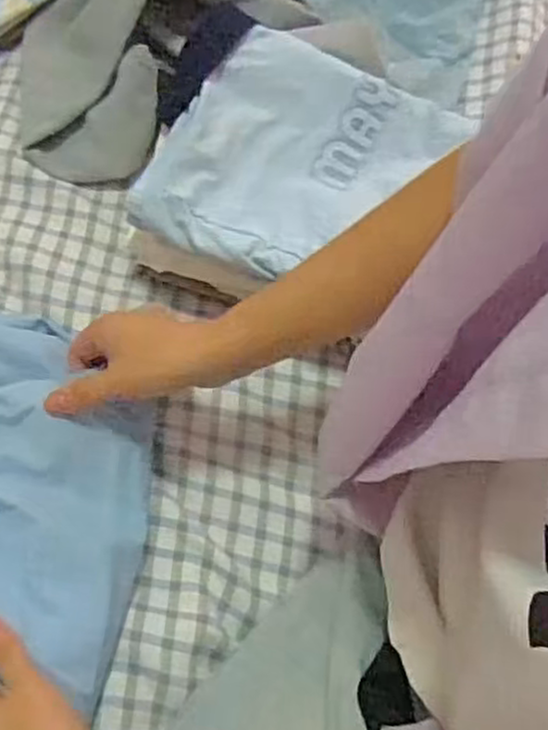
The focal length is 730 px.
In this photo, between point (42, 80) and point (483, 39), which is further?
point (483, 39)

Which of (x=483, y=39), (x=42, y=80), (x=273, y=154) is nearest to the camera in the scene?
(x=273, y=154)

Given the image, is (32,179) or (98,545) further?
(32,179)

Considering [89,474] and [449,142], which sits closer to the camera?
[89,474]

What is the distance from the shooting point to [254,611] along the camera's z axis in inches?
17.73

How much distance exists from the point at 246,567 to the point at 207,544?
0.032m

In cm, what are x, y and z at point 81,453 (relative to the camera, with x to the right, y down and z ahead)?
(-11.6, 5.4, 42.3)

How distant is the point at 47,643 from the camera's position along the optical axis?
37.4 cm

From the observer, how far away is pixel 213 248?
1.563ft

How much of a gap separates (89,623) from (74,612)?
1.0cm

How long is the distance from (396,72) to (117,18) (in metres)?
0.233

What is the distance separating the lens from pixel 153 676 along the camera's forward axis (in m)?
0.410

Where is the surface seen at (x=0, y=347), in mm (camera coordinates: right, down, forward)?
(-180, -11, 461)

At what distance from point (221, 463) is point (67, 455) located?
10.9cm

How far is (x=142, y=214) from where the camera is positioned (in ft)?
1.570

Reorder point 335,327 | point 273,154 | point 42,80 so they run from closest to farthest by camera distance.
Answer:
point 335,327
point 273,154
point 42,80

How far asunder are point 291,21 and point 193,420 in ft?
1.087

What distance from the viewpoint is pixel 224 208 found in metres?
0.489

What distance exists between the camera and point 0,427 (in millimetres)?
420

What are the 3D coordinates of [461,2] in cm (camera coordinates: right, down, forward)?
(15.4, -30.6, 66.5)

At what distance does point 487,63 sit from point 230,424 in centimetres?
38.8

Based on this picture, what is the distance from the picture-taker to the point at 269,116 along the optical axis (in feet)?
1.705

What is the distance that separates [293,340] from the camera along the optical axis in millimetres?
393
